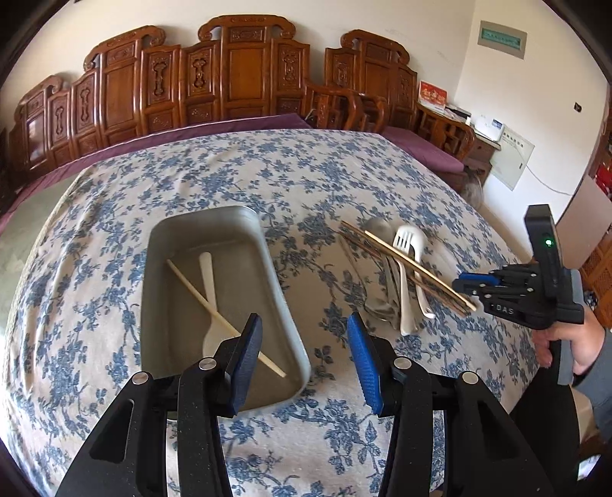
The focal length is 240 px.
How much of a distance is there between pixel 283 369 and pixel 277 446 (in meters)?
0.072

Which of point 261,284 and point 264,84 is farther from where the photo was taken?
point 264,84

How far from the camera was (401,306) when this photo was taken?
0.245m

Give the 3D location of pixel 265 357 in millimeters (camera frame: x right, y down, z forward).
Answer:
(-36, 87, 196)

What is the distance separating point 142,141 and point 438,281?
1.254 metres

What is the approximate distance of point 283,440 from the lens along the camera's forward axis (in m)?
0.150

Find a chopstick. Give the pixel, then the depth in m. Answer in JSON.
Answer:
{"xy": [199, 296], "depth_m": 0.221}

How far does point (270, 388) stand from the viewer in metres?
0.182

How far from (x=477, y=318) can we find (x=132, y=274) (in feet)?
1.497

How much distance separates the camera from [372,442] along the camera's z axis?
0.501 ft

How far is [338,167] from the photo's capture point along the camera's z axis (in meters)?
0.476

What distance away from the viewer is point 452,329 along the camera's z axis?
23.8cm

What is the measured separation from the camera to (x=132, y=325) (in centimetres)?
19.4

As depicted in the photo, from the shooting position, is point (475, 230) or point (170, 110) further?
point (170, 110)

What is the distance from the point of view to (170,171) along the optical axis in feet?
1.332

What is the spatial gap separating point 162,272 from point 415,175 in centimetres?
57.4

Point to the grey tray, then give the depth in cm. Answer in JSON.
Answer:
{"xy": [247, 280], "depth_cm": 25.4}

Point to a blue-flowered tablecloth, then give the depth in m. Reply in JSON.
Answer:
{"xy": [267, 179], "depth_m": 0.406}

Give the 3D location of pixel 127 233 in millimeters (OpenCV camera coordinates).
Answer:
(-268, -40, 279)

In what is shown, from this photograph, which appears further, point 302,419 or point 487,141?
point 487,141
